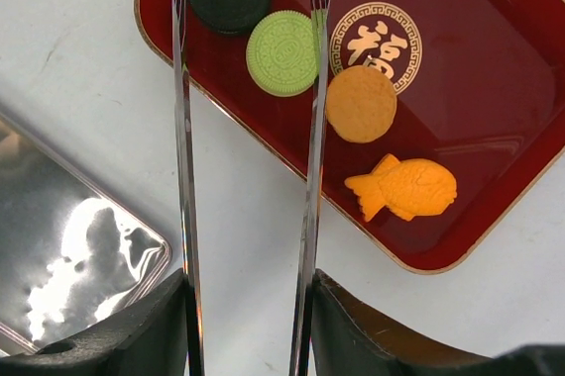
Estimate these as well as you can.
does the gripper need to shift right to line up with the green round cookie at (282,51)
yes

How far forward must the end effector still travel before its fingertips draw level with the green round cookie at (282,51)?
13.0 centimetres

